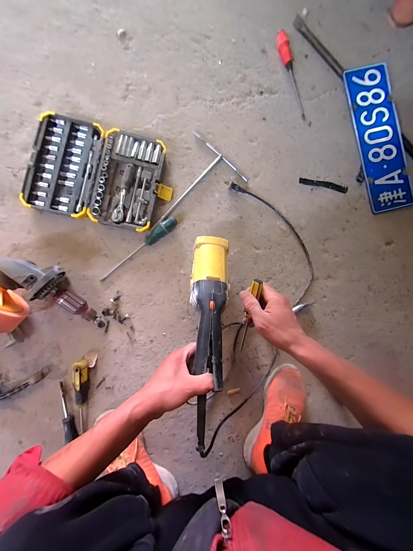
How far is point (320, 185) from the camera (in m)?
0.58
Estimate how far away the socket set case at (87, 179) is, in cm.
49.5
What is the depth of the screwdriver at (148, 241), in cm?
49.9
